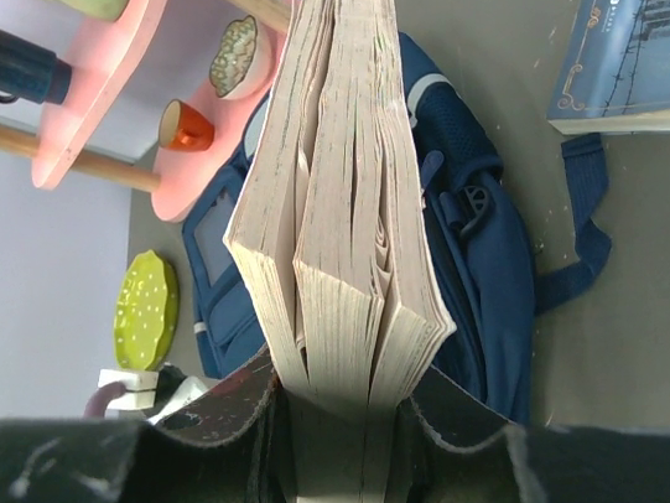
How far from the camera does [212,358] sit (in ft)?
1.676

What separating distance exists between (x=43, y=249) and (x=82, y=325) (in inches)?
5.68

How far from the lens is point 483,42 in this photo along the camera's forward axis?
39.0cm

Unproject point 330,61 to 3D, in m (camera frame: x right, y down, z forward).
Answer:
(-0.001, -0.042, 0.107)

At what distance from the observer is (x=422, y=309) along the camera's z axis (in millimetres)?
77

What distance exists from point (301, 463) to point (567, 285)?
251 mm

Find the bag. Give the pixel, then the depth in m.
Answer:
[468,258], 0.303 m

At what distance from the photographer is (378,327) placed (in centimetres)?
8.0

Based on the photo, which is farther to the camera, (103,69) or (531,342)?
(103,69)

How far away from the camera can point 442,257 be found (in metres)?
0.310

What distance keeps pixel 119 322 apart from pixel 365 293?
82.0 centimetres

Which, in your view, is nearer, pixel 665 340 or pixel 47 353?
pixel 665 340

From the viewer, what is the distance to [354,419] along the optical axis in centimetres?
9.2

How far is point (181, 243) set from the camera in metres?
0.736

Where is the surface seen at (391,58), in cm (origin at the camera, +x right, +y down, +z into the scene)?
(1.3, -4.3, 10.9)

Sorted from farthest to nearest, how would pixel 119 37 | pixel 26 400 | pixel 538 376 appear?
pixel 26 400 → pixel 119 37 → pixel 538 376

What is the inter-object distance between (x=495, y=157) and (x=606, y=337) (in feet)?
0.436

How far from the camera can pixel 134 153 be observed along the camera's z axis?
3.167 feet
